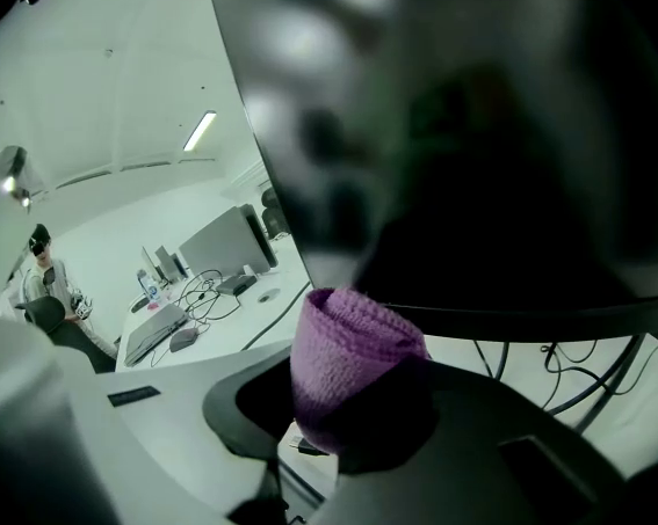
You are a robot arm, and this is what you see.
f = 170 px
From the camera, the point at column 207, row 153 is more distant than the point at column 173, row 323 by 3.46m.
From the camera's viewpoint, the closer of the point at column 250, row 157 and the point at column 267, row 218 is the point at column 267, row 218.
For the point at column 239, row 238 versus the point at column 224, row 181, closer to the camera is the point at column 239, row 238.
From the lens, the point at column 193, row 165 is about 3.71m away.
